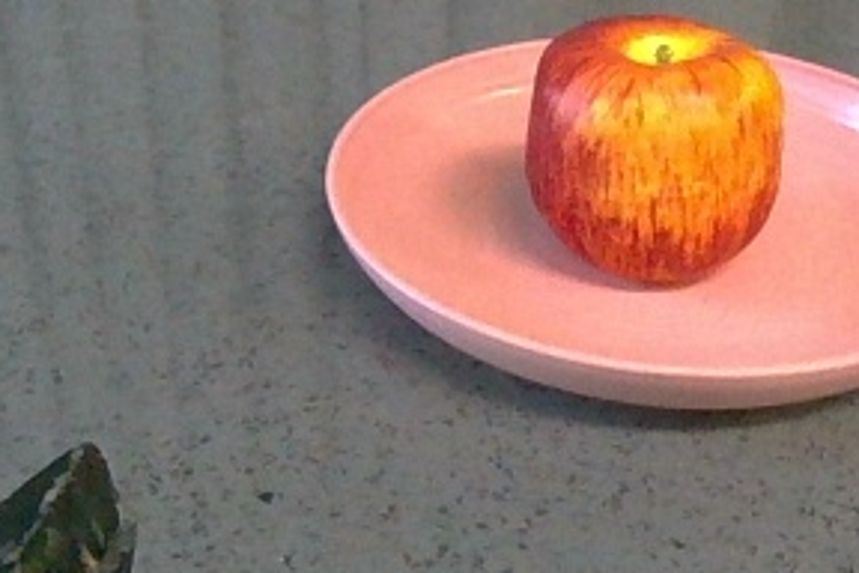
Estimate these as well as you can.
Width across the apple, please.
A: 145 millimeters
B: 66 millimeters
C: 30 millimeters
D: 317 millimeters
B
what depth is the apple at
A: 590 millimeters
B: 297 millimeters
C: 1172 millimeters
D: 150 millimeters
B
